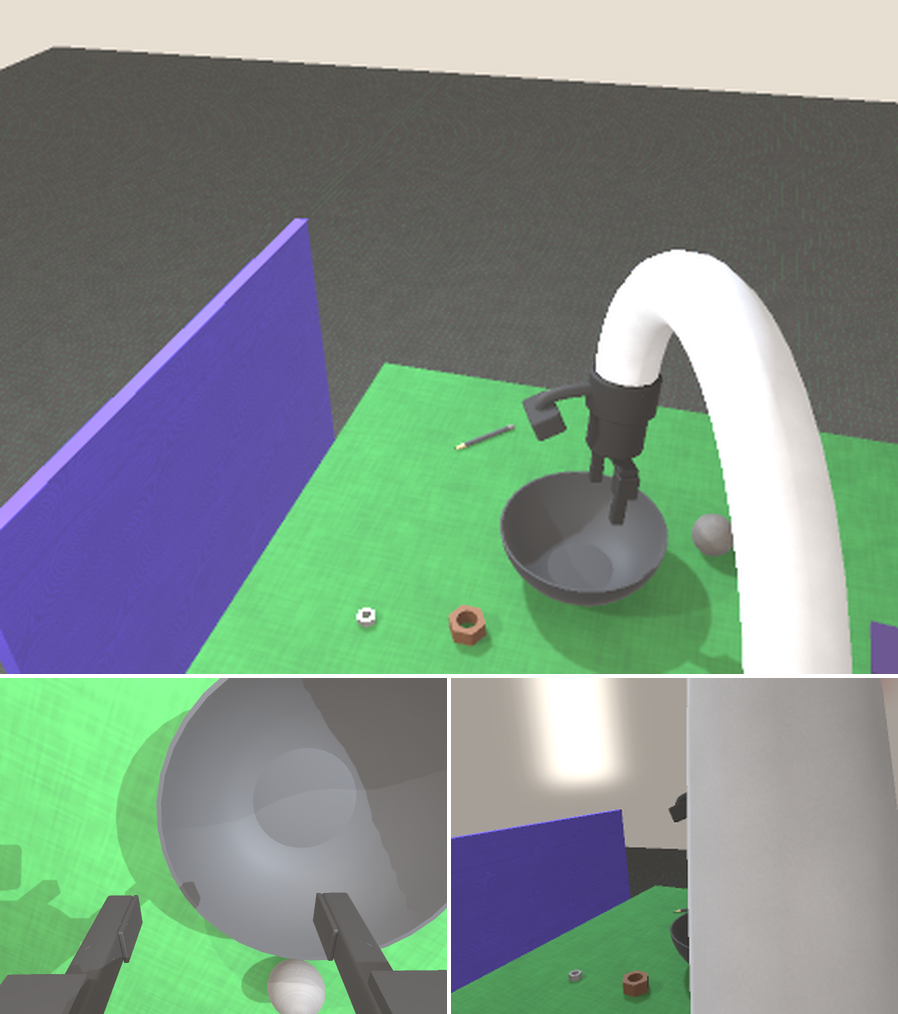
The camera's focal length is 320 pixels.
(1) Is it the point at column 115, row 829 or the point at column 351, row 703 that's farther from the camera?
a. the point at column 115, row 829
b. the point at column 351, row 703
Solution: a. the point at column 115, row 829
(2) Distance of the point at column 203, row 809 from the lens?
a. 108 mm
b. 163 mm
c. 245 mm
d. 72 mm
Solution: c. 245 mm
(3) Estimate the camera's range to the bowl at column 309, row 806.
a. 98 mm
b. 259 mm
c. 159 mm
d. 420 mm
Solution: b. 259 mm
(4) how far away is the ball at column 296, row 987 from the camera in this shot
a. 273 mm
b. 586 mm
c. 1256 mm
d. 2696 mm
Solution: a. 273 mm
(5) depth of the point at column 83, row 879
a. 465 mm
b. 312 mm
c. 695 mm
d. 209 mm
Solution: b. 312 mm
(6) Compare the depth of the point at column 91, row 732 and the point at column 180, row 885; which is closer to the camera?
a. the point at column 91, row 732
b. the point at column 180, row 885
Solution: b. the point at column 180, row 885
